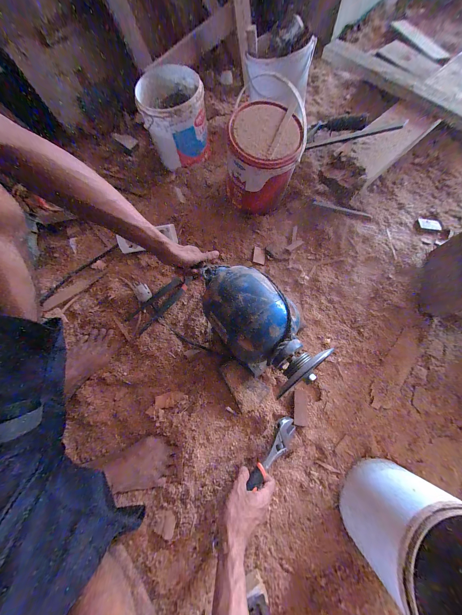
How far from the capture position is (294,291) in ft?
1.84

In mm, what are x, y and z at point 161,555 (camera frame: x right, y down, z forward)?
(-132, 473, 394)

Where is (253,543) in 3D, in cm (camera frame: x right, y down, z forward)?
(4.4, 45.5, 39.8)

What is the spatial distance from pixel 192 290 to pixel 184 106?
0.46 metres

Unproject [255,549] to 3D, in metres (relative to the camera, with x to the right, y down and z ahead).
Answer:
(0.047, 0.463, 0.395)

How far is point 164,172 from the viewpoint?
0.67 meters

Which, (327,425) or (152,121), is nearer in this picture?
(327,425)

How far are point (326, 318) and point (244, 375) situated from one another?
0.26m

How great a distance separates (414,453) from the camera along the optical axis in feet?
1.44

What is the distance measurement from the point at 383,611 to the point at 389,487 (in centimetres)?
23.2

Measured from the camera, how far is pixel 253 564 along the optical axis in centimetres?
38.8

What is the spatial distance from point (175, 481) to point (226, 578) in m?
0.20

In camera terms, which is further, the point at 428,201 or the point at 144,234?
the point at 428,201

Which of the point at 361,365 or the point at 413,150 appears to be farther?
the point at 413,150

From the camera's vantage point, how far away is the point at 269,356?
0.34 m

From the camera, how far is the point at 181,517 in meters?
0.41

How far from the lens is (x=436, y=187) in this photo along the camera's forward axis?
0.65 meters

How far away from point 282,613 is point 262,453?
0.804 feet

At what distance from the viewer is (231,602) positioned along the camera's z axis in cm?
25.0

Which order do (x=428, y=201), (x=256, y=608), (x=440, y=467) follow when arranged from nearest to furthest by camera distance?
(x=256, y=608) < (x=440, y=467) < (x=428, y=201)

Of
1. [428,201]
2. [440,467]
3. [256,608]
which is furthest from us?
[428,201]

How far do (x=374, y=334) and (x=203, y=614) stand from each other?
642 millimetres

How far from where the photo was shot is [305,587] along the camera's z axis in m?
0.38
